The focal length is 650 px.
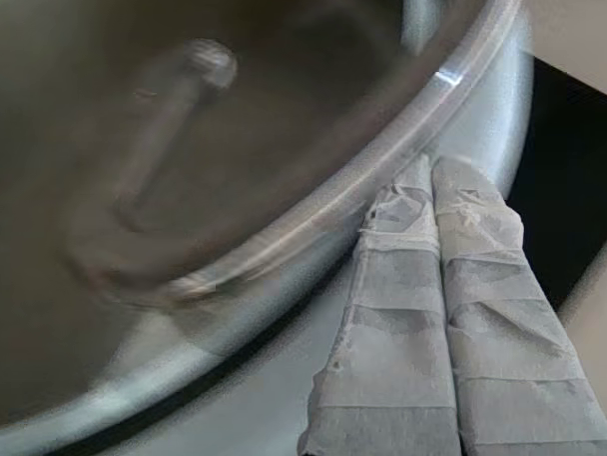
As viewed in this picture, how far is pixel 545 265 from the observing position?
28.1 cm

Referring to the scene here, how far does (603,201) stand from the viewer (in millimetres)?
291

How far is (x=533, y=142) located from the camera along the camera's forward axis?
31.3cm

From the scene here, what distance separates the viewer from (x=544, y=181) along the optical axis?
0.30 m

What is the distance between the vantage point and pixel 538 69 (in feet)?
1.10

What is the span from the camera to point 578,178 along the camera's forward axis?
0.982ft

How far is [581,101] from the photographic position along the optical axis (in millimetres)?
320

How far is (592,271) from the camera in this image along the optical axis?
27.6 cm

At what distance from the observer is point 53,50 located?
34.9 centimetres
